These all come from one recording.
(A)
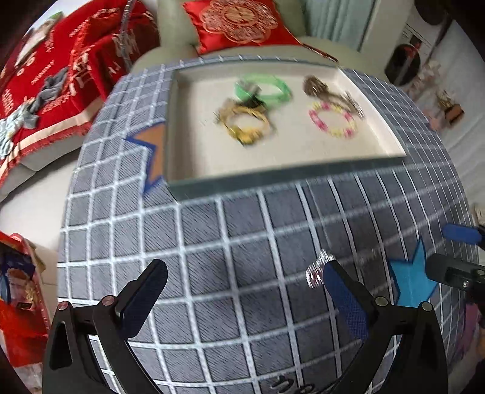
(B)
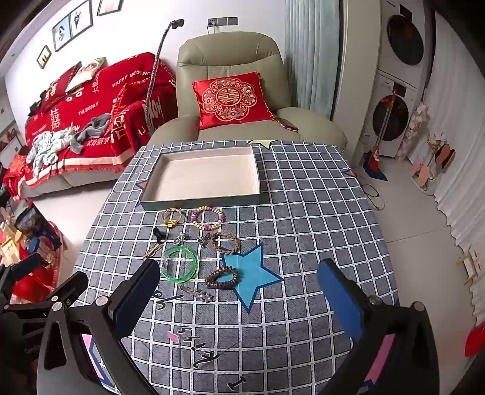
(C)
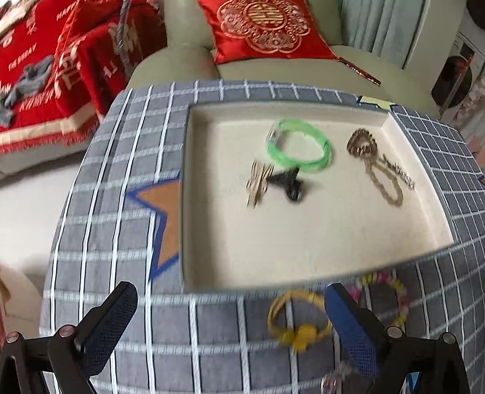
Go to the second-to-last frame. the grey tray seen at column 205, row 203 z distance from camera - 16.5 inches.
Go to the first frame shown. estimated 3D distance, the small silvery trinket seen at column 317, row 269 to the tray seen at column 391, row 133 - 8.7 inches.
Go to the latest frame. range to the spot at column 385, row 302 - 6.5 inches.
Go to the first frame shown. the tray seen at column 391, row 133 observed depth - 7.5 inches.
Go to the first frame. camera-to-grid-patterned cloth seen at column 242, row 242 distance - 6.2 inches.
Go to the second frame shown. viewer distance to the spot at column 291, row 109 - 40.7 inches.
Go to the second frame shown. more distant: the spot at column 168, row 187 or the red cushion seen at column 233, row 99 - The red cushion seen at column 233, row 99.
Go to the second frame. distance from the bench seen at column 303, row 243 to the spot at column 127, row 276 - 14.6 inches.
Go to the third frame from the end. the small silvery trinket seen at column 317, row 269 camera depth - 5.8 inches.
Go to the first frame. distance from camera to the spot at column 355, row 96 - 9.2 inches.
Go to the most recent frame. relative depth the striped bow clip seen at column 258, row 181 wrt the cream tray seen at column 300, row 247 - 1.3 inches.
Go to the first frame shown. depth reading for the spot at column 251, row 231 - 6.3 inches.
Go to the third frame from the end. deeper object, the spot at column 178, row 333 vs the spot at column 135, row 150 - The spot at column 135, row 150.
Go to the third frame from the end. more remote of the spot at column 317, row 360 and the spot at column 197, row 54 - The spot at column 197, row 54.
